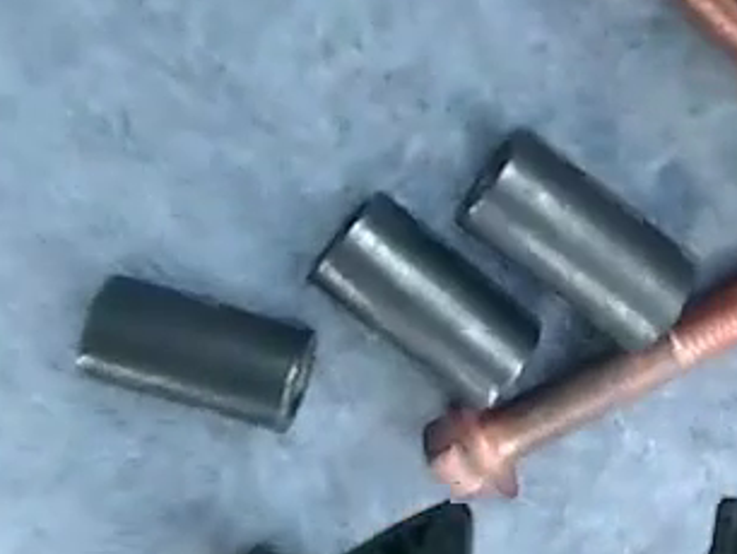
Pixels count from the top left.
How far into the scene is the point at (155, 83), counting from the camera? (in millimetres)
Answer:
approximately 177 mm
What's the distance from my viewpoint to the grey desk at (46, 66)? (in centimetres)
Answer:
approximately 18.0 cm
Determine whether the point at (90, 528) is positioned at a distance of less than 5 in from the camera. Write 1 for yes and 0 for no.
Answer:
0
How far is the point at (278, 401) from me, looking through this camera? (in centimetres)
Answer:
approximately 17.8 cm
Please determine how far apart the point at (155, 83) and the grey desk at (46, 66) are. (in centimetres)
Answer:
approximately 1.7 cm
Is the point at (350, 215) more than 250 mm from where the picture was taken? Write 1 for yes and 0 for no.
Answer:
0
